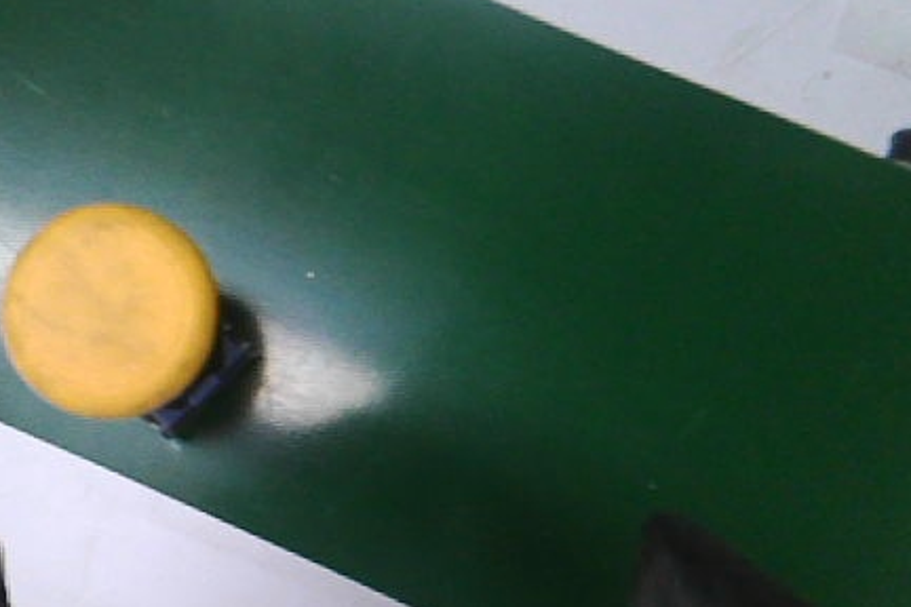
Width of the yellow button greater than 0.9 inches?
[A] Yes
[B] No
[A] Yes
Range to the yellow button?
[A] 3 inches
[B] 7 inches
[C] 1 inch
[B] 7 inches
